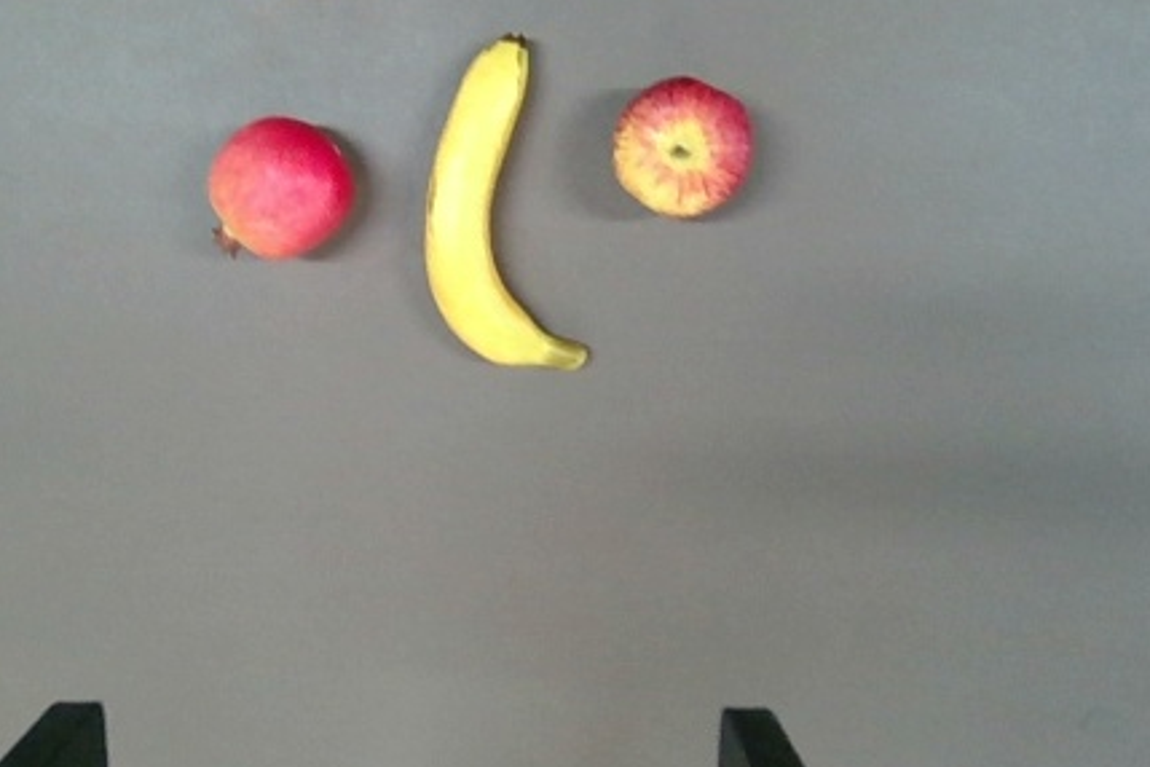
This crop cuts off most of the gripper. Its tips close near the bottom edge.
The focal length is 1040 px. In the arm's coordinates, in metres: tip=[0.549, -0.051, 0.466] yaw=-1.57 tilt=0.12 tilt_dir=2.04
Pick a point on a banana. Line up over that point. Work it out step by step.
Banana: pixel (465, 282)
Where the gripper would land: (545, 363)
Error right in the image ≈ -0.045 m
Error up in the image ≈ 0.049 m
Image right, in the arm's axes = (cos(yaw), sin(yaw)) = (cos(-1.57), sin(-1.57)) = (0.001, -1.000)
Image up, in the arm's axes = (-sin(yaw), cos(yaw)) = (1.000, 0.001)
Move = error right · image right + error up · image up = -0.045 · (0.001, -1.000) + 0.049 · (1.000, 0.001) = (0.049, 0.045) m
Goal = tip + move = (0.549, -0.051) + (0.049, 0.045) = (0.598, -0.006) m
Length of the move = √(0.049² + 0.045²) = 0.067 m
Lined up to begin with (within 0.02 m)? 0.067 ≥ 0.02, so no
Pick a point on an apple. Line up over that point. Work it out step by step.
Apple: pixel (687, 135)
Where the gripper would land: (545, 363)
Error right in the image ≈ 0.076 m
Error up in the image ≈ 0.126 m
Image right, in the arm's axes = (cos(yaw), sin(yaw)) = (cos(-1.57), sin(-1.57)) = (0.001, -1.000)
Image up, in the arm's axes = (-sin(yaw), cos(yaw)) = (1.000, 0.001)
Move = error right · image right + error up · image up = 0.076 · (0.001, -1.000) + 0.126 · (1.000, 0.001) = (0.126, -0.076) m
Goal = tip + move = (0.549, -0.051) + (0.126, -0.076) = (0.675, -0.127) m
Length of the move = √(0.126² + (-0.076)²) = 0.147 m
Lined up to begin with (within 0.02 m)? 0.147 ≥ 0.02, so no
